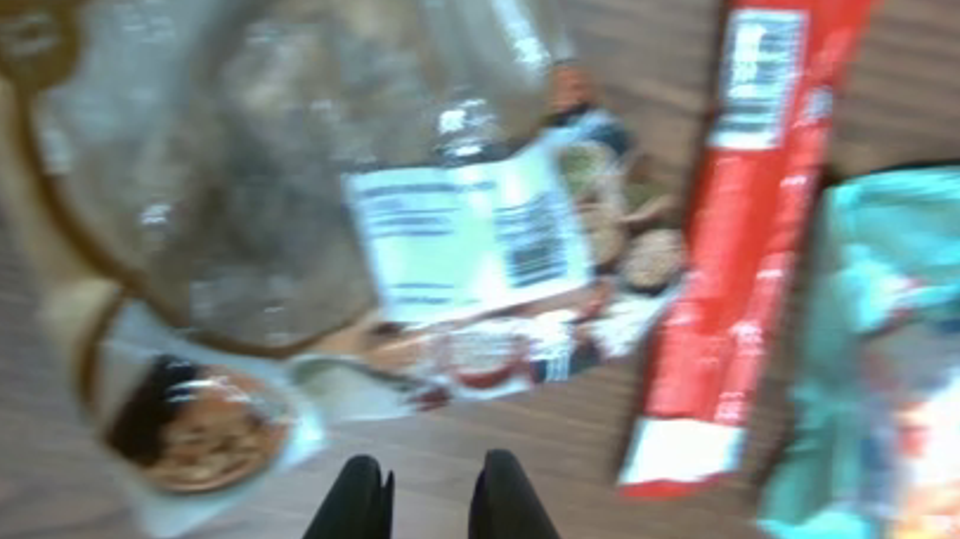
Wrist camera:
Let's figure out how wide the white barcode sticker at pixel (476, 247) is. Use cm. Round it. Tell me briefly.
The white barcode sticker at pixel (476, 247) is roughly 5 cm across.
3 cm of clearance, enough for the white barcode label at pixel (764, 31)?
Yep
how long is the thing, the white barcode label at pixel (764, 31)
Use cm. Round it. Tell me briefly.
The estimated length of the white barcode label at pixel (764, 31) is 3 cm.
